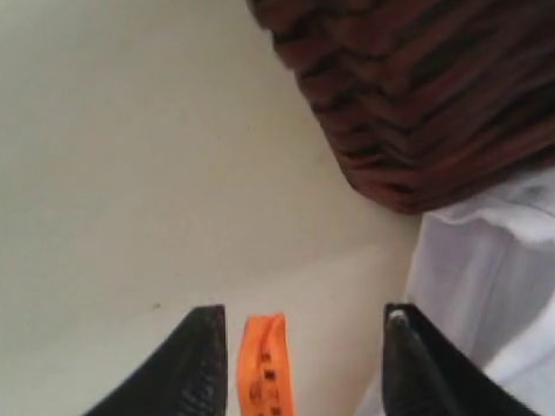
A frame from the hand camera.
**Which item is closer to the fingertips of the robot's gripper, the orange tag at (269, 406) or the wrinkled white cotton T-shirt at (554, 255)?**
orange tag

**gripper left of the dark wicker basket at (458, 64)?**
Yep

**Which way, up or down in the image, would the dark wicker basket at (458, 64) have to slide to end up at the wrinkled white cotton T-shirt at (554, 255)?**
down

